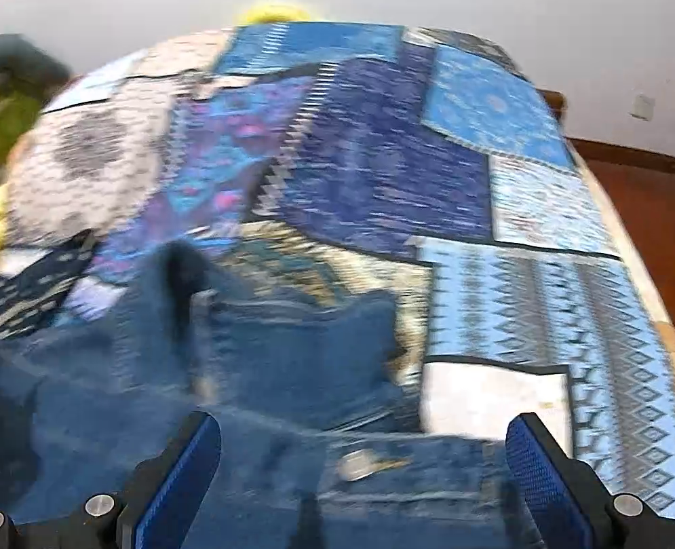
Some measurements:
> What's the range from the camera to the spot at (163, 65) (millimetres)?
525 millimetres.
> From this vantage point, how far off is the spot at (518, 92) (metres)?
0.528 metres.
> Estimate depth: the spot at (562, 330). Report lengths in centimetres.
27.0 centimetres.
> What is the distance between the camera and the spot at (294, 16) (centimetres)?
114.2 centimetres.
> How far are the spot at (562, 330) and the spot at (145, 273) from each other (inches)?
11.3 inches.
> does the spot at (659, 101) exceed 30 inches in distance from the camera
Yes.
